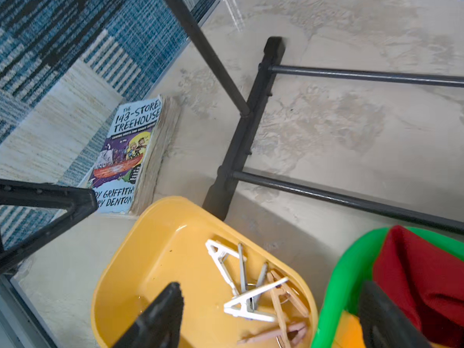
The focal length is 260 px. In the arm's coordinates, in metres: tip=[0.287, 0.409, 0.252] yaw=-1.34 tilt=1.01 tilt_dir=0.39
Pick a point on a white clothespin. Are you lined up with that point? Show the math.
White clothespin: pixel (241, 311)
Going straight down, the gripper lands at: (318, 309)
Offset right in the picture ~ -0.090 m
Offset up in the picture ~ 0.000 m
Picture right, in the arm's axes = (cos(yaw), sin(yaw)) = (cos(-1.34), sin(-1.34)) = (0.229, -0.973)
Picture up, in the arm's axes = (-sin(yaw), cos(yaw)) = (0.973, 0.229)
Move = offset right * picture right + offset up * picture up = -0.090 * (0.229, -0.973) + 0.000 * (0.973, 0.229) = (-0.021, 0.088) m
Goal = tip + move = (0.287, 0.409) + (-0.021, 0.088) = (0.266, 0.497) m
Length of the move = sqrt((-0.021)**2 + 0.088**2) = 0.090 m
Lined up (within 0.02 m)? 0.090 >= 0.02, so no
